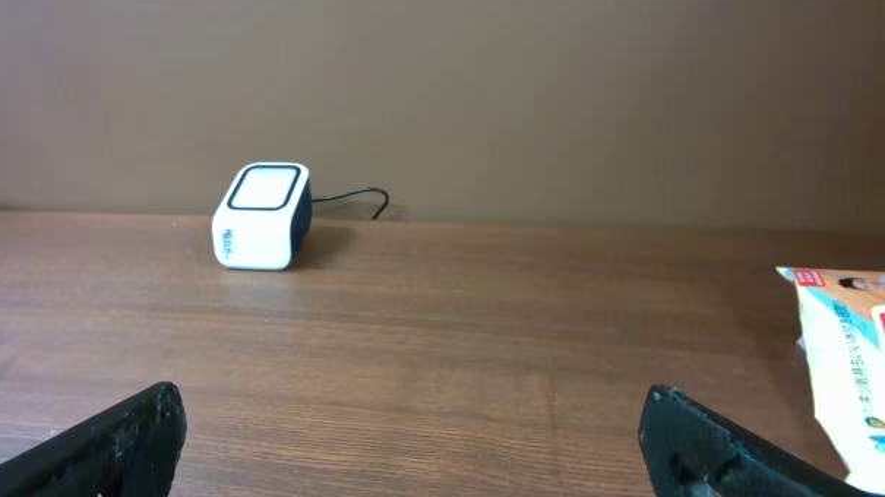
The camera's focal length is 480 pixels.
the small white box-shaped scanner z distance from camera (mm) = 508
forward distance from the fingertips along the tool axis to the packet (mm) = 240
